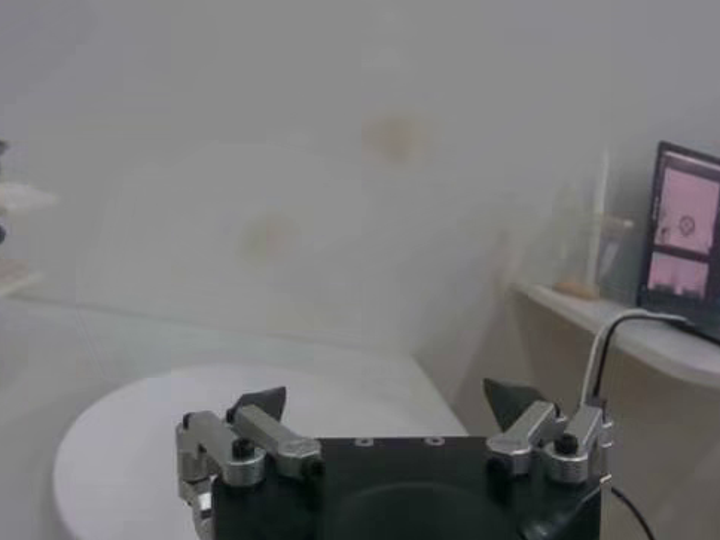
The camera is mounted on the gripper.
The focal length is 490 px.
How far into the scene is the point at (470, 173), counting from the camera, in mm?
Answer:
757 mm
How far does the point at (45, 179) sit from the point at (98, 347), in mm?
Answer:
242 mm
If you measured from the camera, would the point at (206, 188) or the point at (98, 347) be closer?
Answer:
The point at (98, 347)
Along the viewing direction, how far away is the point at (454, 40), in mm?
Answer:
716 mm
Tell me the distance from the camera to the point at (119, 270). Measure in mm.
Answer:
676 mm
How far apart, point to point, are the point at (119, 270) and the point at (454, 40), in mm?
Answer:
576 mm
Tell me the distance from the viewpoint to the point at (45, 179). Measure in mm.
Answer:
640 mm
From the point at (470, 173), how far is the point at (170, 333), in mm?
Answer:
496 mm
